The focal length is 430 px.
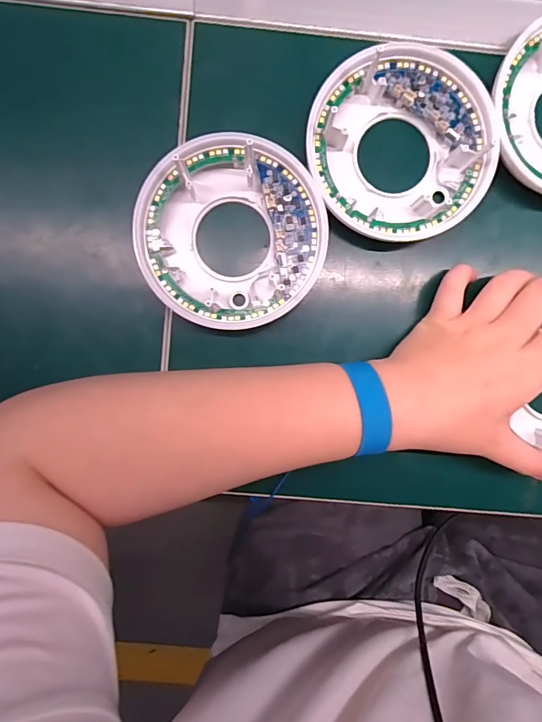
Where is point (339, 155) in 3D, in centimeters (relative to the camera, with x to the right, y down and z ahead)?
(4.9, -14.9, 31.2)

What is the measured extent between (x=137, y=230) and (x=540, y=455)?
317 mm

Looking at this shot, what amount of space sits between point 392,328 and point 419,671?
0.27 m

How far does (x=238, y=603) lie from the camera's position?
1.503 feet

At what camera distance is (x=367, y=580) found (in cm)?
45.4

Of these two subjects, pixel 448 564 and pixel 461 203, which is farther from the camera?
pixel 448 564

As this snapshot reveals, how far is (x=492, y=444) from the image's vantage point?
28.9 centimetres

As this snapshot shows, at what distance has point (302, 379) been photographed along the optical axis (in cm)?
28.2

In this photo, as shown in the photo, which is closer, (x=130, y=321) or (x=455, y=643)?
(x=130, y=321)

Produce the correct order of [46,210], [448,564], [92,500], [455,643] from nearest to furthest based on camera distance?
[92,500] → [46,210] → [455,643] → [448,564]

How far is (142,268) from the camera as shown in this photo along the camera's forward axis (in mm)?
297

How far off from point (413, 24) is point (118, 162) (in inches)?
9.50

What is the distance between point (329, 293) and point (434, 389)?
10.5 centimetres

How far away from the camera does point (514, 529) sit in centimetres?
50.4

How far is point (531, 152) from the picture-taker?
31.8 cm

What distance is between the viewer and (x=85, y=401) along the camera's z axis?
257mm

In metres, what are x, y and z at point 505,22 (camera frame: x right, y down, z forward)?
(0.174, -0.250, 0.319)

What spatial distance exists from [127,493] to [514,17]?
43.2cm

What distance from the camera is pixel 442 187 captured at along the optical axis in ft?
1.04

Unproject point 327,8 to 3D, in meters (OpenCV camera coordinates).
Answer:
(0.042, -0.258, 0.315)

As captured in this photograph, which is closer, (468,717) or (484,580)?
(468,717)

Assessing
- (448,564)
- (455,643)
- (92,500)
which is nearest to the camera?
(92,500)

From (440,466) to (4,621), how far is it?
0.29 metres
